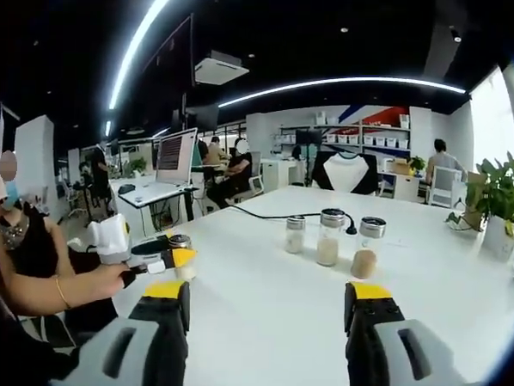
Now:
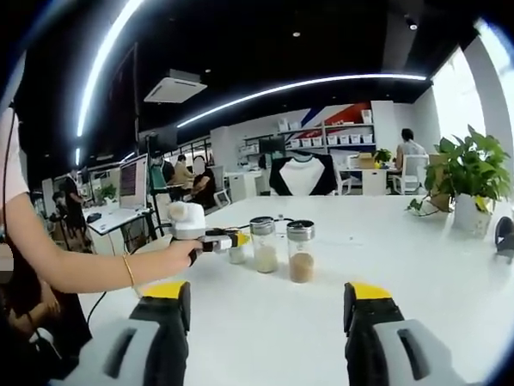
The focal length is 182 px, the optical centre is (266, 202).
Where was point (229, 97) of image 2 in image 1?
[269, 84]
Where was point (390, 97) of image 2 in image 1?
[429, 105]
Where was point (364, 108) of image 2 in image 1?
[402, 113]
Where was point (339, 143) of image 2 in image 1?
[375, 145]
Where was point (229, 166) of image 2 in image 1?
[263, 153]
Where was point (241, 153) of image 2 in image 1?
[276, 141]
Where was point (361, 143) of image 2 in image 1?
[396, 147]
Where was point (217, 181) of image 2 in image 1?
[254, 166]
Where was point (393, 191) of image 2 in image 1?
[425, 201]
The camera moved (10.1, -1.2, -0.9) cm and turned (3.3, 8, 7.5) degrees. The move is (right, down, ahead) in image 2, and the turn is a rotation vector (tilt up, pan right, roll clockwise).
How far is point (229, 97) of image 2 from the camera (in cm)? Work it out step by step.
In image 1: (269, 84)
Lens distortion: too large to triangulate
Depth by eye ≈ 390.9 cm
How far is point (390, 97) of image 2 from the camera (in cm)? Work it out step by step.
In image 1: (429, 105)
Lens distortion: too large to triangulate
Depth by eye ≈ 338.1 cm
